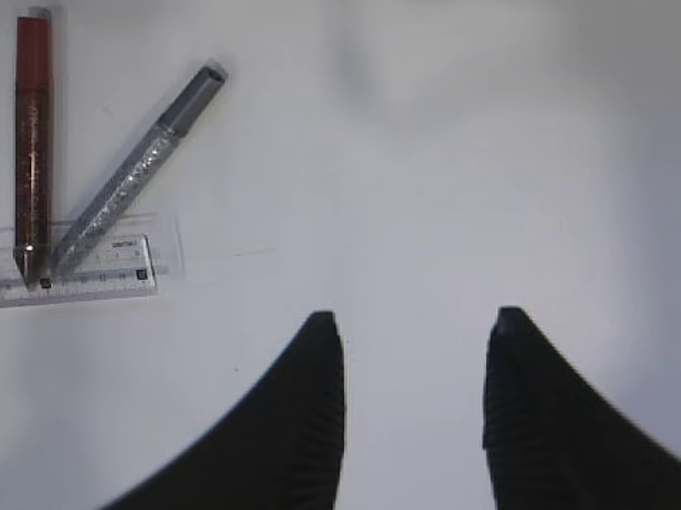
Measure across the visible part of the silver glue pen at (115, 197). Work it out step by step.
Physical span ≈ 12.8 cm
Edge pixels: (53, 275), (218, 70)
Apparent span = sqrt((218 - 53)^2 + (275 - 70)^2) = 263 px
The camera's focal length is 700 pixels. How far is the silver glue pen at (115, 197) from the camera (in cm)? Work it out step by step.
Depth = focal length * physical span / apparent span = 700 * 12.8 / 263 = 34.1 cm
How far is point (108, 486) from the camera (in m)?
0.36
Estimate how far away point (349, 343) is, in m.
0.33
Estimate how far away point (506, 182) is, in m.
0.30
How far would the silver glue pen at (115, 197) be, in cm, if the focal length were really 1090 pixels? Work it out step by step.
Depth = focal length * physical span / apparent span = 1090 * 12.8 / 263 = 53.0 cm
